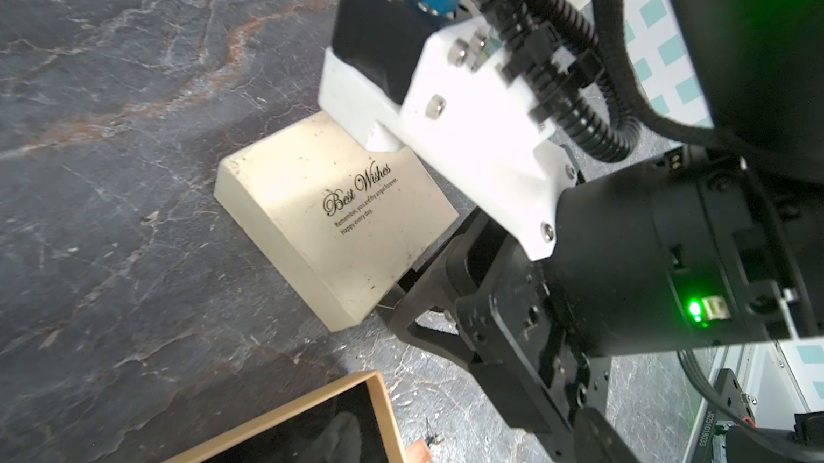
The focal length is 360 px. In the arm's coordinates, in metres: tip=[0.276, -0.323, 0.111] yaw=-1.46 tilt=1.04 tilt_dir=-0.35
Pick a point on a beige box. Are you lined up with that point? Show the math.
Beige box: at (344, 211)
Going straight down, the gripper lands at: (340, 420)
Gap right in the picture ≈ -0.021 m
Gap up in the picture ≈ 0.079 m
Picture right, in the arm's axes = (cos(yaw), sin(yaw)) = (cos(-1.46), sin(-1.46)) = (0.111, -0.994)
Picture up, in the arm's axes = (-sin(yaw), cos(yaw)) = (0.994, 0.111)
Move = gap right · picture right + gap up · picture up = -0.021 · (0.111, -0.994) + 0.079 · (0.994, 0.111) = (0.076, 0.030) m
New position = tip + move = (0.276, -0.323) + (0.076, 0.030) = (0.352, -0.293) m
Distance to move = √(0.076² + 0.030²) = 0.082 m
Lined up (within 0.02 m)? 0.082 ≥ 0.02, so no
